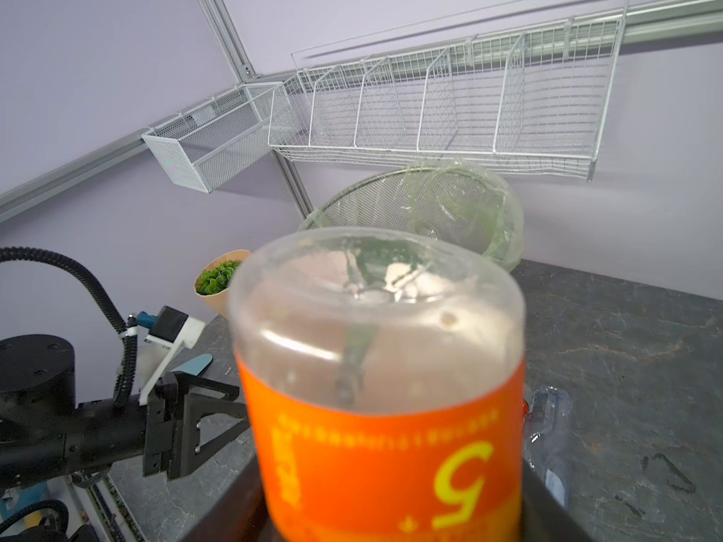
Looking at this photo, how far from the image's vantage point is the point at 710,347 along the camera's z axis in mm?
412

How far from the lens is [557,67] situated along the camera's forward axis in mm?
398

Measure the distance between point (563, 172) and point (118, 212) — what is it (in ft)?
2.569

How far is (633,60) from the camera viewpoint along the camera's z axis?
0.350m

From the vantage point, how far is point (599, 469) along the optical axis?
367 millimetres

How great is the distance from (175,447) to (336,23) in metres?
0.640

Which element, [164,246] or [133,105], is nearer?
[133,105]

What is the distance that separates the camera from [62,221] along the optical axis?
0.586 m

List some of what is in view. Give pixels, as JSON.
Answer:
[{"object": "orange-labelled bottle", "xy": [384, 422]}]

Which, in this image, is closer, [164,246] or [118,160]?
[118,160]

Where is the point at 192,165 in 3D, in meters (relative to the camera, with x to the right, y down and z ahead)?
(-0.304, -0.181, 0.575)

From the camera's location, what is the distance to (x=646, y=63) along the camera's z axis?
0.346 meters

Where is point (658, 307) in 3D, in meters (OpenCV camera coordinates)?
(0.500, 0.058, 0.473)

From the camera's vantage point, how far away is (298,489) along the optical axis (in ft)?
0.173

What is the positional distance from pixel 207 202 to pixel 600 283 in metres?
0.872

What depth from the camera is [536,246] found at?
1.957ft

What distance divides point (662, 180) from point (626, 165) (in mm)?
51

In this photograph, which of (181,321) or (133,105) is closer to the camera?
(181,321)
